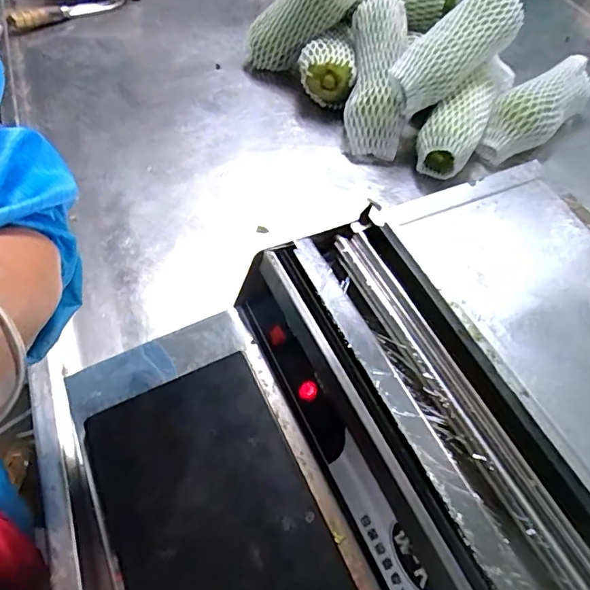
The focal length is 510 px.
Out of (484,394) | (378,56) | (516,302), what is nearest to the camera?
(484,394)

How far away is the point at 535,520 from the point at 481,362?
94 millimetres

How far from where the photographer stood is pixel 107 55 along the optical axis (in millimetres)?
855

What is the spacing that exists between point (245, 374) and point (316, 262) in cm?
10.0

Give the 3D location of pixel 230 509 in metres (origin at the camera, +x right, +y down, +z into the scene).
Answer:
(-0.041, 0.137, 0.325)

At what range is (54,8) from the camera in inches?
34.99

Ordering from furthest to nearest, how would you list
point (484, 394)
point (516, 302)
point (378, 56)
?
point (378, 56) → point (516, 302) → point (484, 394)

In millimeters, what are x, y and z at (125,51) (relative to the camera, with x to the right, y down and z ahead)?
(-280, -402, 852)

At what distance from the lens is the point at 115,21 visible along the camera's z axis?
959 millimetres

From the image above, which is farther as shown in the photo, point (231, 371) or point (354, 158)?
point (354, 158)

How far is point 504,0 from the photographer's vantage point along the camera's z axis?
0.721 meters

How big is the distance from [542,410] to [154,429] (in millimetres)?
258

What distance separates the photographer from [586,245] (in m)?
0.405

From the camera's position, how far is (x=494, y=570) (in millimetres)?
258

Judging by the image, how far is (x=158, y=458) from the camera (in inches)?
13.62

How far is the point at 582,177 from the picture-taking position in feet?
2.355

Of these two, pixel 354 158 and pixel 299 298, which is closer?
pixel 299 298

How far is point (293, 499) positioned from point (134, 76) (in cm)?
71.3

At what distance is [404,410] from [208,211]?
0.420 meters

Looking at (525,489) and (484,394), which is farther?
(484,394)

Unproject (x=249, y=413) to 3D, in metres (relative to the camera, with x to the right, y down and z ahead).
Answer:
(-0.032, 0.085, 0.364)

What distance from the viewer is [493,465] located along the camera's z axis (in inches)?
11.84

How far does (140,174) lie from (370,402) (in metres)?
0.496
